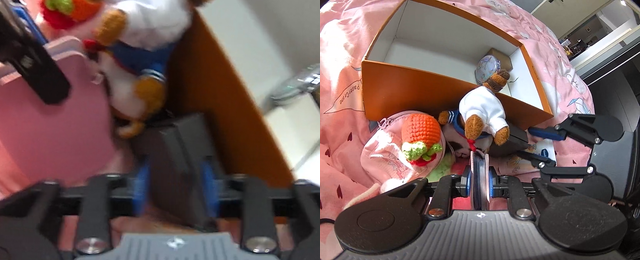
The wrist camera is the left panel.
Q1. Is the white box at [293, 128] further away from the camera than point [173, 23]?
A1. yes

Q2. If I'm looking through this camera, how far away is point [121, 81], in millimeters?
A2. 183 millimeters

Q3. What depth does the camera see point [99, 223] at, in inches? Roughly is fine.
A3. 3 inches

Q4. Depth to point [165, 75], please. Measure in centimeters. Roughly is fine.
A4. 22 centimeters

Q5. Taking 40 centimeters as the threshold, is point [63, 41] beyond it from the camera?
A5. no

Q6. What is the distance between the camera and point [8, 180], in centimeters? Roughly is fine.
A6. 22 centimeters

